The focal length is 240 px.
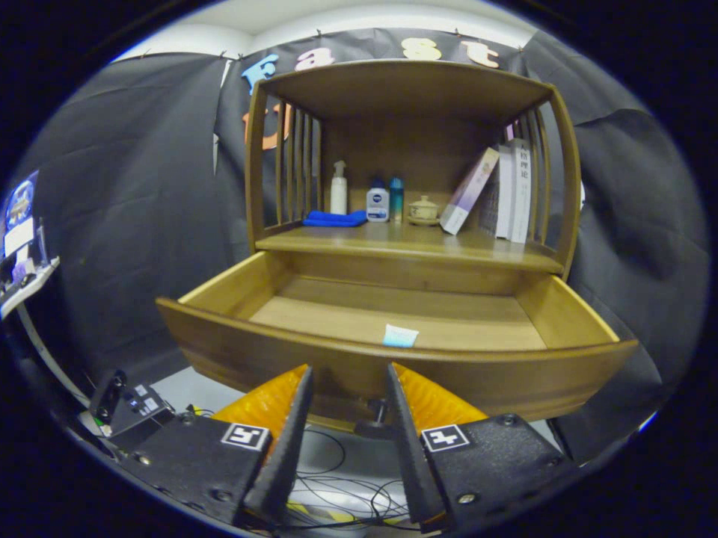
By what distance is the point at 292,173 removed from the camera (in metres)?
0.500

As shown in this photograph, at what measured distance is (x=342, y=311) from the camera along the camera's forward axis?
395mm

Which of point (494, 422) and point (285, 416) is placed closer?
point (494, 422)

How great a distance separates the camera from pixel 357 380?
6.03 inches

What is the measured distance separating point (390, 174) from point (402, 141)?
12.1cm

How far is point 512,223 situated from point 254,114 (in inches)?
22.54

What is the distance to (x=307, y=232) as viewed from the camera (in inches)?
19.04

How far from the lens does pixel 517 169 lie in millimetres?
386

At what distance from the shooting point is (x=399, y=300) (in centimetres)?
43.6

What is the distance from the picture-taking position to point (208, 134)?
0.840m

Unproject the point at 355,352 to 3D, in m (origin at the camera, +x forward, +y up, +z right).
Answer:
(0.142, -0.059, -0.002)

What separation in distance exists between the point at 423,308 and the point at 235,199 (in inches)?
42.06

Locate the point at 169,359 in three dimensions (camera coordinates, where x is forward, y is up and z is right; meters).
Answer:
(0.782, -0.484, -0.895)

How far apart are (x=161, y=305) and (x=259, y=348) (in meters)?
0.131

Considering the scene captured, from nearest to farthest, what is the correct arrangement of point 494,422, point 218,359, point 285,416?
point 494,422 < point 285,416 < point 218,359

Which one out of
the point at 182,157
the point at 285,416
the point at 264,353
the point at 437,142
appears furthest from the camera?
the point at 182,157

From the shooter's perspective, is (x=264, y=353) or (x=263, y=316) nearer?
(x=264, y=353)

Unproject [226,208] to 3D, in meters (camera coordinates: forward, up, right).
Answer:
(1.048, 0.356, -0.664)

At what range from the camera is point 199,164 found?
0.849m

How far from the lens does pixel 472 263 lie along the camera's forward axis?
320 mm

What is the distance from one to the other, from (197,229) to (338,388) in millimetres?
1104
